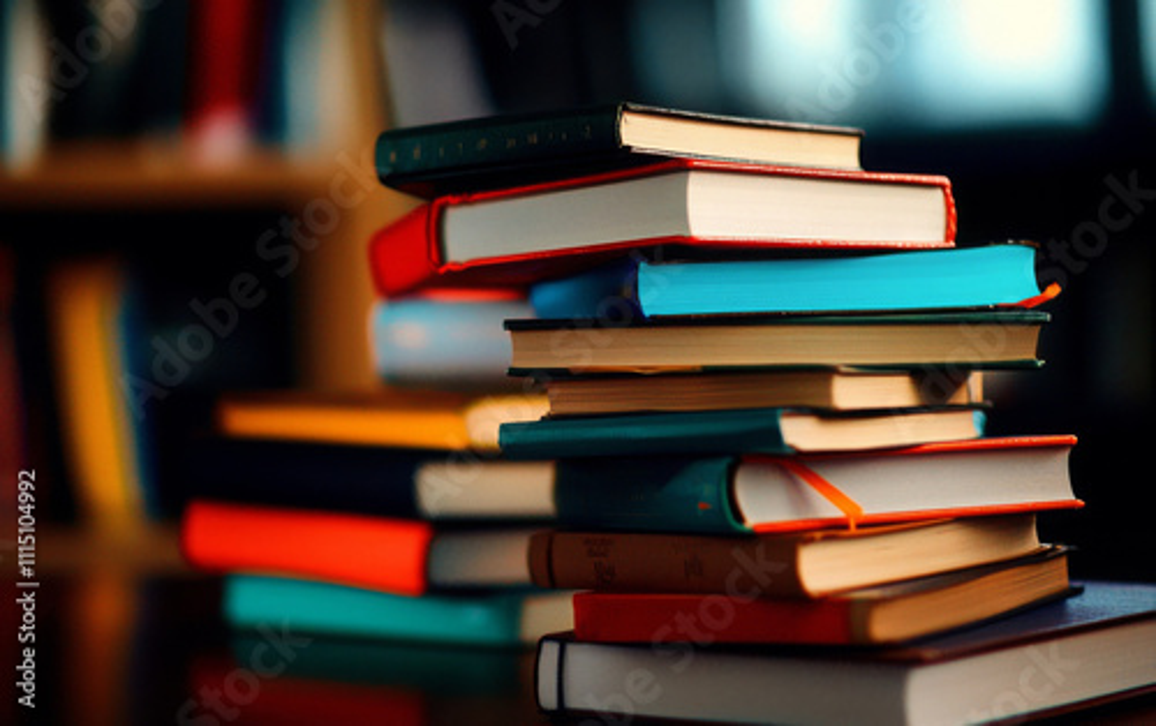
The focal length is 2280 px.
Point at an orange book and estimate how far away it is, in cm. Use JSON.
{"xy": [352, 546], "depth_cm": 108.1}
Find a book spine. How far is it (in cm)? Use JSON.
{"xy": [373, 611], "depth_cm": 109.2}
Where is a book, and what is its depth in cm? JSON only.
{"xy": [653, 220], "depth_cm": 87.6}
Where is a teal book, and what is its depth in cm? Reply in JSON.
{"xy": [801, 285], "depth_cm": 88.9}
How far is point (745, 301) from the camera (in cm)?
88.2
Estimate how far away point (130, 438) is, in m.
1.580
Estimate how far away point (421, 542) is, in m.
1.052
